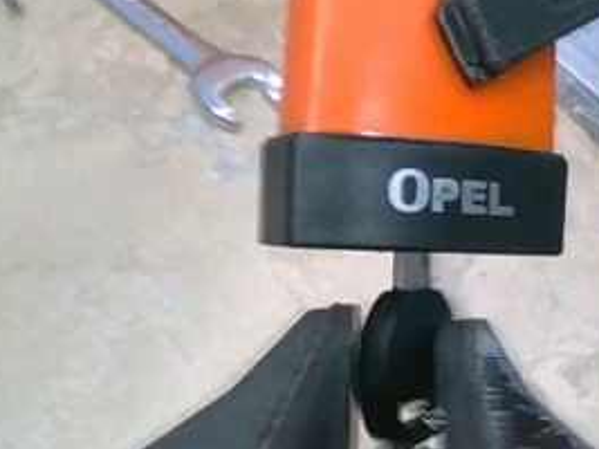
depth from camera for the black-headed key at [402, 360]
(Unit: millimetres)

137mm.

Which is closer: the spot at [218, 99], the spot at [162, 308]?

The spot at [162, 308].

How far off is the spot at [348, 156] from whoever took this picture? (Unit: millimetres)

132mm.

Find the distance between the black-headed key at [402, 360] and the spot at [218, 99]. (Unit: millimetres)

397mm.

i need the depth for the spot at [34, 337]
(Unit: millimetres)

437mm.

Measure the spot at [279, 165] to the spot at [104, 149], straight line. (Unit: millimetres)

375mm.

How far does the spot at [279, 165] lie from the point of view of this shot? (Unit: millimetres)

137mm.

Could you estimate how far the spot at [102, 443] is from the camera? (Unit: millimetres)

413mm.

